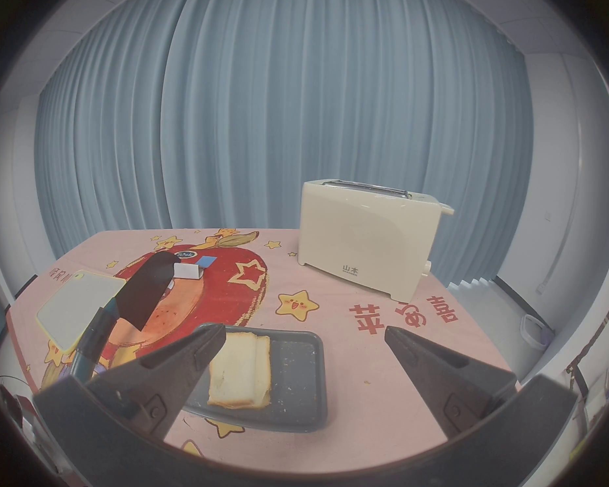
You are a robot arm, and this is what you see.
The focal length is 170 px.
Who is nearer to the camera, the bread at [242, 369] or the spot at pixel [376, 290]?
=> Looks like the bread at [242, 369].
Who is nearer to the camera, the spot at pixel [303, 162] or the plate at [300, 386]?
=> Looks like the plate at [300, 386].
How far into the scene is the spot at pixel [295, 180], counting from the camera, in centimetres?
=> I'd estimate 89.0 centimetres.
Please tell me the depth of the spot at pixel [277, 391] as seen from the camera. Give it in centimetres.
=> It's 13.2 centimetres away.
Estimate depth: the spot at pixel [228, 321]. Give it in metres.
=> Estimated at 0.207 metres.
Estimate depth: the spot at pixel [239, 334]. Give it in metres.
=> It's about 0.166 metres away.
